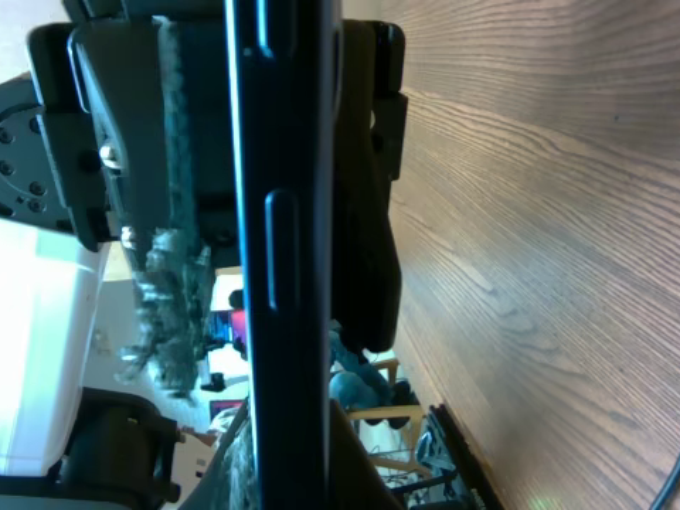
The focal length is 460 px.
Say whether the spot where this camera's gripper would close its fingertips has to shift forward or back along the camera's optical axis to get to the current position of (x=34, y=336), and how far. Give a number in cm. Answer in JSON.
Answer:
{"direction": "forward", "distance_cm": 13.3}

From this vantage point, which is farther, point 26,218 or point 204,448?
point 204,448

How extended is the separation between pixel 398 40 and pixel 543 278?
1.037 ft

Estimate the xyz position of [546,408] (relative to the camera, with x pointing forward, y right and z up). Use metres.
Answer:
(0.401, 0.174, -0.130)

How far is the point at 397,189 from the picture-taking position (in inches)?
28.62

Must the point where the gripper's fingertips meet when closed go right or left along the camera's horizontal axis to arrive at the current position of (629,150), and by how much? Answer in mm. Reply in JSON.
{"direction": "right", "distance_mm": 191}

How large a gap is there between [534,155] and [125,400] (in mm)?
386

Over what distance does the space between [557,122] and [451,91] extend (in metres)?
0.192

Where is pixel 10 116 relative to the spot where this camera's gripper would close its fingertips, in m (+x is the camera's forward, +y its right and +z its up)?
(0.070, -0.118, 0.087)

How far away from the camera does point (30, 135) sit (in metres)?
0.168

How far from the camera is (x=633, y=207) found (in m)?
0.305

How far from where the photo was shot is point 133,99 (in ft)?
0.260

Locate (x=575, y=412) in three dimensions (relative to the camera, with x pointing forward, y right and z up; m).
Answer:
(0.365, 0.181, -0.122)

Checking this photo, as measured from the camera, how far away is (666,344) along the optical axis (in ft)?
0.941

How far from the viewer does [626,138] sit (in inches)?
12.06

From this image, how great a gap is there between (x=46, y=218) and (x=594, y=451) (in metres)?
0.386

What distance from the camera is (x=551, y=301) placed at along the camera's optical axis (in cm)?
38.5

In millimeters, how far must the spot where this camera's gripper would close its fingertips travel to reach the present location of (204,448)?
312

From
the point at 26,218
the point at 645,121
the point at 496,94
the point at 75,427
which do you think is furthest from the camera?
the point at 496,94

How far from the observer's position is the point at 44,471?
270 millimetres

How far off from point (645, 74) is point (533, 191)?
12.7 centimetres

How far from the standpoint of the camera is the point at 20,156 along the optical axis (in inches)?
6.78

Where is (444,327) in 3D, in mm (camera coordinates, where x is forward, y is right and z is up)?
(586, 129, -91)

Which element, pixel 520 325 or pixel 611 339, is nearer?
pixel 611 339

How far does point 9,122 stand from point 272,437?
0.565 ft

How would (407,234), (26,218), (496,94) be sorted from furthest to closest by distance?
(407,234) > (496,94) > (26,218)

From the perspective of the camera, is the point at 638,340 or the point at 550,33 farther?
the point at 550,33
